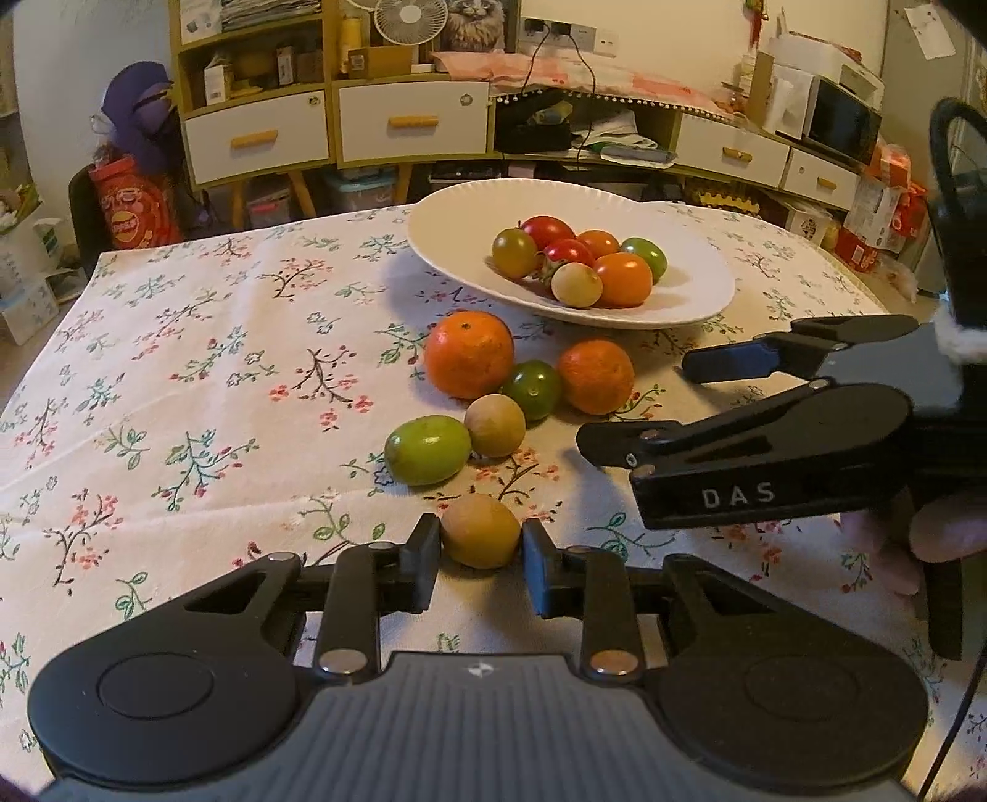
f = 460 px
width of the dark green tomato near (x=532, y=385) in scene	2.6 cm
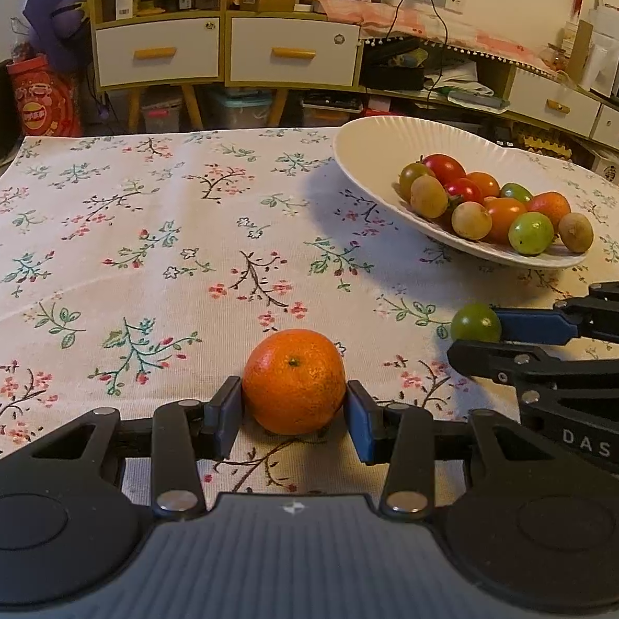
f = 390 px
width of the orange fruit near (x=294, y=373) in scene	3.8 cm
